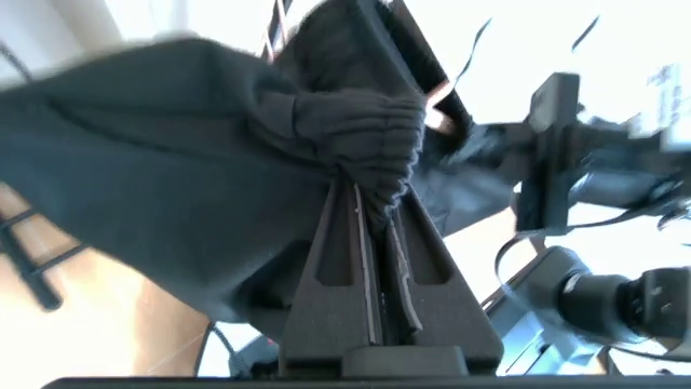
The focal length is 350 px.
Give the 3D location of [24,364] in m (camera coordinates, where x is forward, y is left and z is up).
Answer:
(1.004, 0.906, -0.485)

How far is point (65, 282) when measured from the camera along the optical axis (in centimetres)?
108.0

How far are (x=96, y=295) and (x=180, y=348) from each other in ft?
1.014

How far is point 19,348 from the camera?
1.010m

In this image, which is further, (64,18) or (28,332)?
(28,332)

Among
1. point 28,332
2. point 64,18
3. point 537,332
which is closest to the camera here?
point 537,332

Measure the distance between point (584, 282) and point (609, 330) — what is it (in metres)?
0.061

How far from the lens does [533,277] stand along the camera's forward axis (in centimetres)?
48.1

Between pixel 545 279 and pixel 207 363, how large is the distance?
0.831m

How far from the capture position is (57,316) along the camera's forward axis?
3.458 ft

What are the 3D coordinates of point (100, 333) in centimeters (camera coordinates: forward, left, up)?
(107.7, 74.2, -42.6)

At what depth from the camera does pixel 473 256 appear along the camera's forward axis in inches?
62.22

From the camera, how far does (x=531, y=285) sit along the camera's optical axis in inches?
18.71

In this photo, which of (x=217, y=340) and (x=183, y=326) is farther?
(x=183, y=326)

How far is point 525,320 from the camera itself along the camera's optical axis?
459 mm

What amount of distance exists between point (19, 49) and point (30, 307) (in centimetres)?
74.5

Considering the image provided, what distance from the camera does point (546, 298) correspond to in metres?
0.466

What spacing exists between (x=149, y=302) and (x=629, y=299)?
1.227 m

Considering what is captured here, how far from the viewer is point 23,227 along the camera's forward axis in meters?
1.078

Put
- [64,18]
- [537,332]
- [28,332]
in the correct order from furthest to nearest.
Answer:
1. [28,332]
2. [64,18]
3. [537,332]

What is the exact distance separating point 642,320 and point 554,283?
0.113 metres

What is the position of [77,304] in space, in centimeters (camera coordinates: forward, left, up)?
(107.7, 81.4, -33.6)
